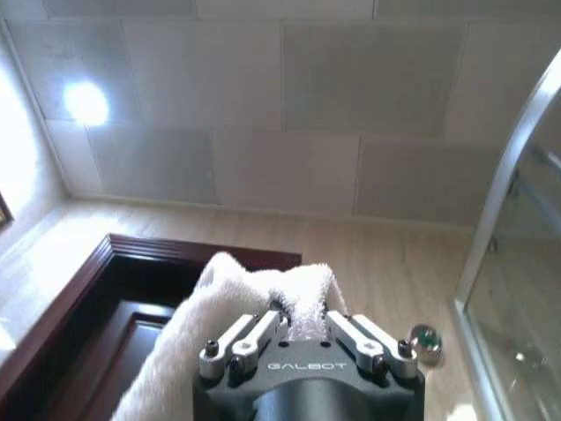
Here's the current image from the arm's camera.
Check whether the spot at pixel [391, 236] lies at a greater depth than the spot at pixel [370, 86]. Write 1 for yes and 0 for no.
1
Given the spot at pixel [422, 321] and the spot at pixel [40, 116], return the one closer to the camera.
the spot at pixel [422, 321]
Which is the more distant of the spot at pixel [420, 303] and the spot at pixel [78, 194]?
the spot at pixel [78, 194]
